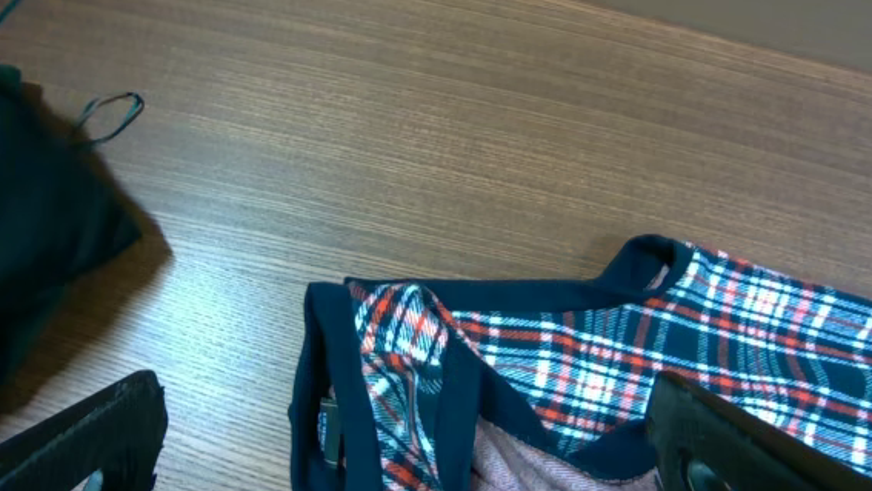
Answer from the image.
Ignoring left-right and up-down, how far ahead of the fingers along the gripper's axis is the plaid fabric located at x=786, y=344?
About 154 mm.
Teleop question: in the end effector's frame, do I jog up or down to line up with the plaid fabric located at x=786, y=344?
Down.
